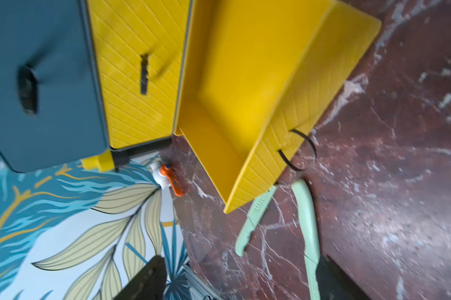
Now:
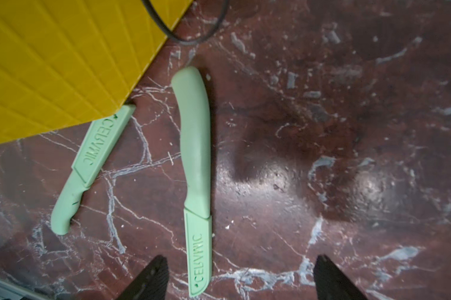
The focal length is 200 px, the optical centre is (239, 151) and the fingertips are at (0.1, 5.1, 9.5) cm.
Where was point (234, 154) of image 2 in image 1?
[331, 224]
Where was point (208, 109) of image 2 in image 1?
[311, 200]
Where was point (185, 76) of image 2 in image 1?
[298, 184]
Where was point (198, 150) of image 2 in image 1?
[309, 223]
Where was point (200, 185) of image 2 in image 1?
[313, 243]
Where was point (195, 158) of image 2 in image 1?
[308, 227]
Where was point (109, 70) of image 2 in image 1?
[266, 173]
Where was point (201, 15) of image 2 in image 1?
[303, 154]
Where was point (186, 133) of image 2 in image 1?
[301, 212]
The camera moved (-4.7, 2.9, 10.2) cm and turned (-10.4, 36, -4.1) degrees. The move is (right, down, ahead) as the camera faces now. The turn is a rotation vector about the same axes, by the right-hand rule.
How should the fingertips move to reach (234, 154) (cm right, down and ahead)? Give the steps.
In image 1: (331, 224)
Lens distortion: small
With the camera's turn undone = (331, 224) rotated by (10.4, -36, 4.1) degrees = (194, 182)
Parallax in x = 194 - 234 = -40 px
Pixels from centre = 194 - 239 = -45 px
Depth = (focal length · move right - pixels from centre · move ahead) / parallax = (200 · (-4.7) - (-45) · 10.2) / (-40) = (-940 - (-459)) / (-40) = -481 / (-40) = 12.0 cm
Right of the camera = (x - centre x) · depth / focal length = (234 - 239) · 12.0 / 200 = -0.3 cm
Down from the camera = (y - centre y) · depth / focal length = (154 - 151) · 12.0 / 200 = 0.2 cm
From the fingertips = (right, down, depth) - fingertips = (-0.3, 0.2, 12.0) - (0.1, 5.1, 9.5) = (-0.4, -4.9, 2.5) cm
Would the fingertips close on that exact spot? no
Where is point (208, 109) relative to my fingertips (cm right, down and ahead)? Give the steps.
In image 1: (311, 200)
Lens distortion: small, but non-square pixels can throw off triangulation
Estimated depth ≈ 10.9 cm
Right of the camera ≈ -1.7 cm
Down from the camera ≈ -2.1 cm
From the fingertips = (right, down, depth) - fingertips = (-1.7, -2.1, 10.9) - (0.1, 5.1, 9.5) = (-1.8, -7.2, 1.4) cm
Would the fingertips close on that exact spot? no
